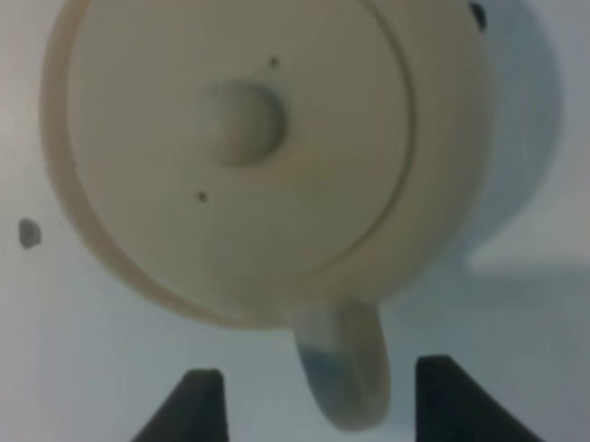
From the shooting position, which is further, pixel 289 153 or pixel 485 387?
pixel 485 387

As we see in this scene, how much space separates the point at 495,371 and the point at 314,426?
0.055 meters

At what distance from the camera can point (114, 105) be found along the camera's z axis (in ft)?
0.423

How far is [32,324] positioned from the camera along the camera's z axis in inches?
7.96

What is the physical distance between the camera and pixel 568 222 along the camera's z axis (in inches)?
7.21

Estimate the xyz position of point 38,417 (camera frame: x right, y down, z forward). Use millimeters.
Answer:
(-77, 59, 208)

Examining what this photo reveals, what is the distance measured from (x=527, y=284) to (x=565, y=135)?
4.1cm

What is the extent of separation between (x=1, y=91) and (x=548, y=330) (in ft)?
0.538

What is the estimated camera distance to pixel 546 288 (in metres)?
0.187

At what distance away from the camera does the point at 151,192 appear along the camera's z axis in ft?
0.429

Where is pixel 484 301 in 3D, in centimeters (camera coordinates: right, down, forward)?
(5.2, 2.2, 18.9)

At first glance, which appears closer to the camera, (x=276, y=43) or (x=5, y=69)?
(x=276, y=43)

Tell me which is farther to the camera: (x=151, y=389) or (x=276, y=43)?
(x=151, y=389)

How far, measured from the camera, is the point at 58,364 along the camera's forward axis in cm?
20.4

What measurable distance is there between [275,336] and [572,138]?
9.7 centimetres

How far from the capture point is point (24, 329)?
20.3 cm

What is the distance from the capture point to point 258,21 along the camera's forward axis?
0.123 meters

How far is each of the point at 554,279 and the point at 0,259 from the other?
15.5 centimetres

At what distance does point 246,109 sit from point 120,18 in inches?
1.21

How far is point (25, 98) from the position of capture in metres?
0.191

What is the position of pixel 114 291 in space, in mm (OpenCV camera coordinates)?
(-52, 20, 199)
